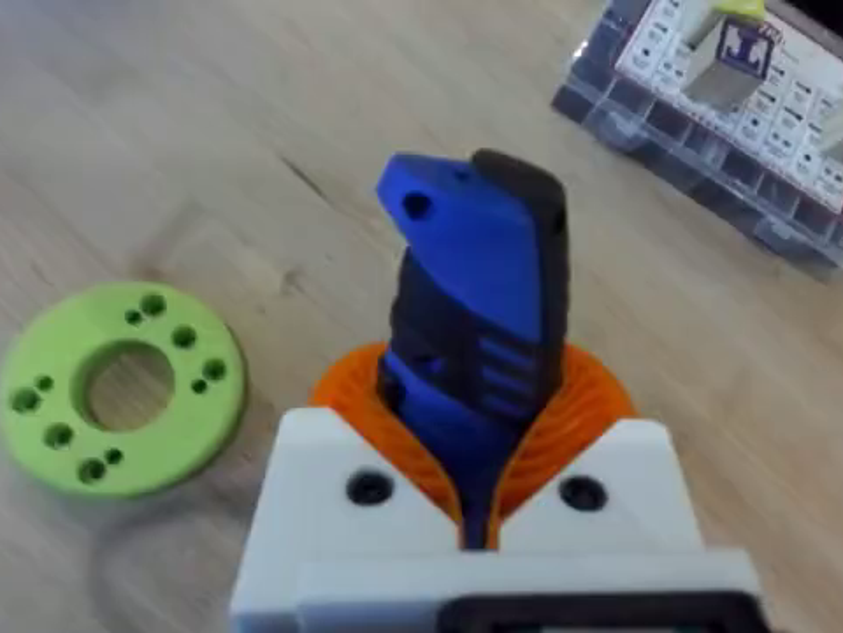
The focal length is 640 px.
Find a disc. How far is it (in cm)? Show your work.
Position in the image: (122, 387)
Edges: (121, 283), (121, 496)
Span in the image = 496 − 283 = 213 px
Actual span ≈ 8.5 cm
Depth = focal length × actual span ÷ span in the image = 640 × 8.5 ÷ 213 = 25.5 cm
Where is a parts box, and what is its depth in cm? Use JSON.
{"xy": [757, 115], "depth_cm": 32.9}
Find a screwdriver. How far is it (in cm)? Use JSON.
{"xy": [475, 334], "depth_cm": 15.7}
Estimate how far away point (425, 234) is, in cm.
15.2
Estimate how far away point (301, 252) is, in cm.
30.4
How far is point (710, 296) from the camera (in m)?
0.344
